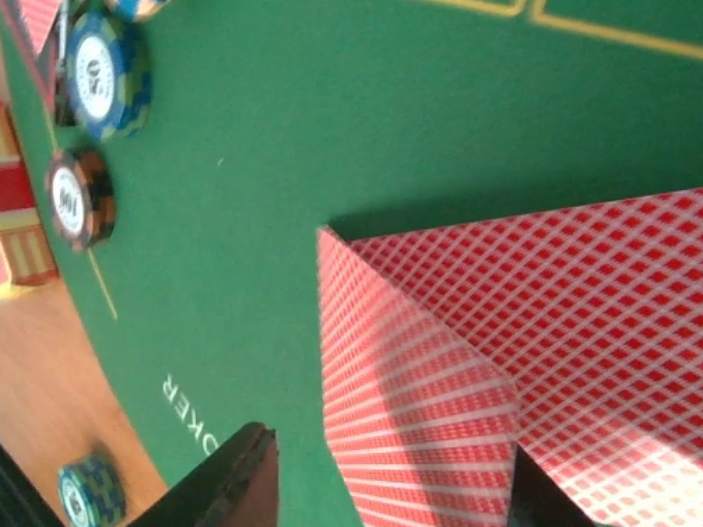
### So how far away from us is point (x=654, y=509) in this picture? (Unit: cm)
Approximately 9.8 centimetres.

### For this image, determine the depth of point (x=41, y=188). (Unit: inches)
Looks like 10.2 inches.

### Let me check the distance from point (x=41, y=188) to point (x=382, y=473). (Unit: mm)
Just about 225 millimetres.

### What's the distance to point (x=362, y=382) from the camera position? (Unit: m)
Around 0.121 metres.

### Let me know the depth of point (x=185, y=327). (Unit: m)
That's 0.198 metres.

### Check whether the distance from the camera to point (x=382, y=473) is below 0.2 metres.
Yes.

